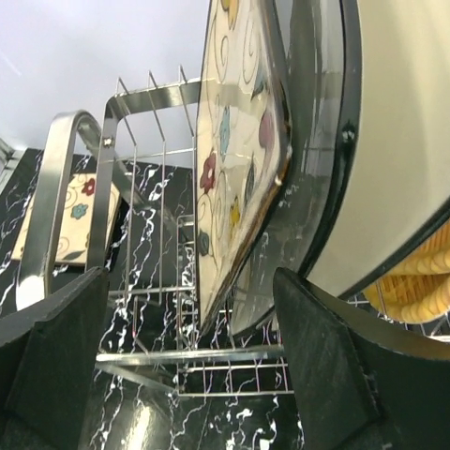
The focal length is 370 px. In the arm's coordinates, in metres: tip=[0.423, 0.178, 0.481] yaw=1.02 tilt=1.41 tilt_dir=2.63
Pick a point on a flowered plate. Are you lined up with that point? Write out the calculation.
Flowered plate: at (243, 124)
Going straight down, the gripper lands at: (258, 399)
Gap right in the image ≈ 0.027 m, after correcting for the viewing angle (in raw pixels, the point is left of the landing spot)
Gap up in the image ≈ 0.076 m
Image right, in the arm's axes = (cos(yaw), sin(yaw)) = (cos(1.02), sin(1.02)) = (0.523, 0.852)
Image up, in the arm's axes = (-sin(yaw), cos(yaw)) = (-0.852, 0.523)
Move = gap right * image right + gap up * image up = 0.027 * (0.523, 0.852) + 0.076 * (-0.852, 0.523) = (-0.051, 0.063) m
Target = tip + move = (0.423, 0.178) + (-0.051, 0.063) = (0.372, 0.241) m
Length of the move = sqrt((-0.051)^2 + 0.063^2) = 0.081 m
Lined up (within 0.02 m)? 0.081 >= 0.02, so no
